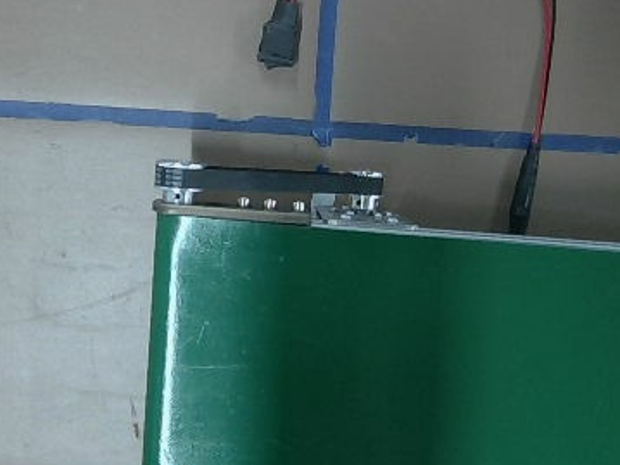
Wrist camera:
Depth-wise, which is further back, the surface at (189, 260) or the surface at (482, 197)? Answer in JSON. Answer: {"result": "surface at (482, 197)"}
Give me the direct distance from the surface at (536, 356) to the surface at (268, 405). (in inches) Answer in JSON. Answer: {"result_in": 5.5}
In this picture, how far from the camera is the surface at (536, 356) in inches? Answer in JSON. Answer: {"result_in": 16.7}
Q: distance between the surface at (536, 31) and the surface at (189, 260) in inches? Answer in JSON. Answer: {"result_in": 9.5}
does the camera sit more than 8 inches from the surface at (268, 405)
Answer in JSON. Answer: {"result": true}
